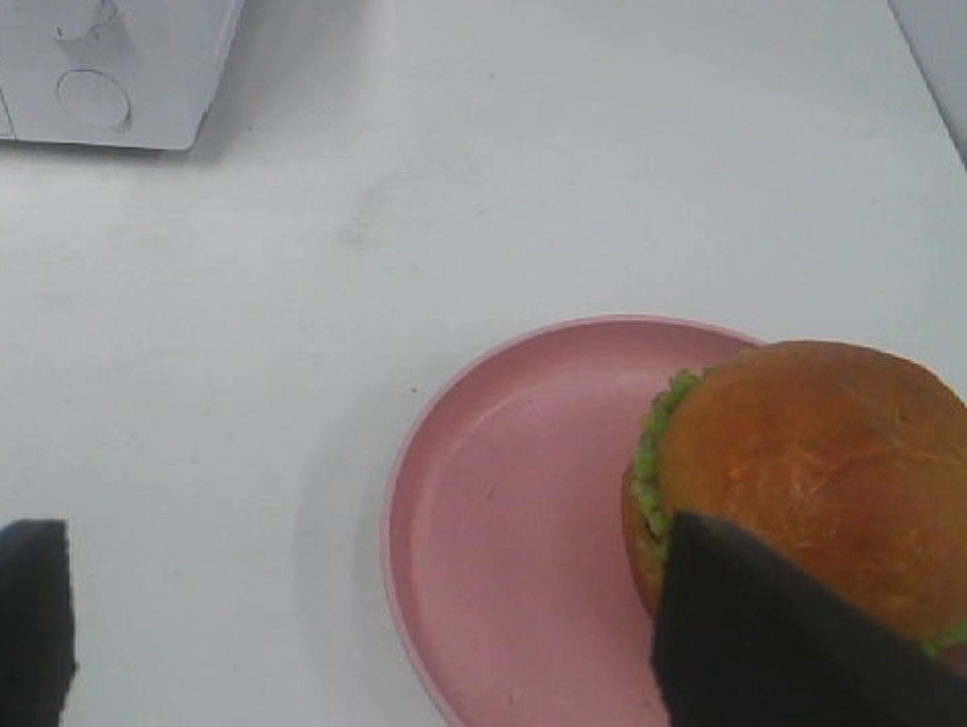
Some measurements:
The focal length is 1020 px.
Relative to my gripper, is the pink plate located at (529,552) on the left or the right?

Right, no doubt.

How far are the gripper fingertips from the burger located at (823,480)?

Around 213 mm to the burger located at (823,480).

Would the hand remain short of the pink plate located at (529,552) following a 300 mm forward move along its axis? Write 1 for yes and 0 for no.

0

